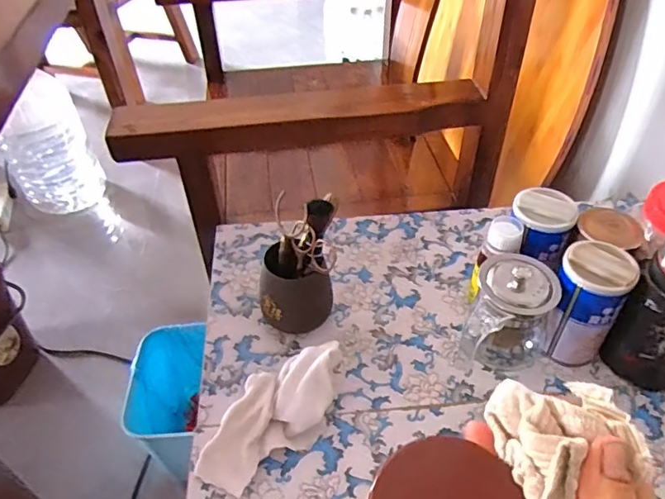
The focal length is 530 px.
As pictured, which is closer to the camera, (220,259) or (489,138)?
(220,259)

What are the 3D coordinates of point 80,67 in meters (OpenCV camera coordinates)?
(-1.048, -0.758, 2.227)

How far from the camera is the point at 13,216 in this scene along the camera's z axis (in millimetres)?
1567

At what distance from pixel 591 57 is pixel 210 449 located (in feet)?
2.42

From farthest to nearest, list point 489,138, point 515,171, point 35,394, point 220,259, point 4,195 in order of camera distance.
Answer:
point 4,195 > point 35,394 > point 515,171 > point 489,138 > point 220,259

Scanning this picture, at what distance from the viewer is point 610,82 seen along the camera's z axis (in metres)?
0.81

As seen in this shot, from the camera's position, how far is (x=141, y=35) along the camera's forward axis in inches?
97.92

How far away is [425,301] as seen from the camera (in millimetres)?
615

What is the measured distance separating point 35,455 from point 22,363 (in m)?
0.23

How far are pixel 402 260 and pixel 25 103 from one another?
46.43 inches

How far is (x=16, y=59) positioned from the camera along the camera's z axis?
2.546 feet

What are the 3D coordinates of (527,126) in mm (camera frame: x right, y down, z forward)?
(363, -228, 973)

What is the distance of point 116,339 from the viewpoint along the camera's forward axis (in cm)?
138.8

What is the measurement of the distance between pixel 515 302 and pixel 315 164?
0.63 metres

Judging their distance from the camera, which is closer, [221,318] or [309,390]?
[309,390]

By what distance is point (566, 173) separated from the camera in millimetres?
925

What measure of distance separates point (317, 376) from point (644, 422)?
317 millimetres

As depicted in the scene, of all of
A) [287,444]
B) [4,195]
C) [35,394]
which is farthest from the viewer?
[4,195]

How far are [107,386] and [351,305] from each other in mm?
955

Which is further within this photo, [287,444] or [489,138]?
[489,138]

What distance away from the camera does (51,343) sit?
4.143 ft

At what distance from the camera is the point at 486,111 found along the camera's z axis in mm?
786

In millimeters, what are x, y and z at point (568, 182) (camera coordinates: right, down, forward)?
(421, -120, 929)
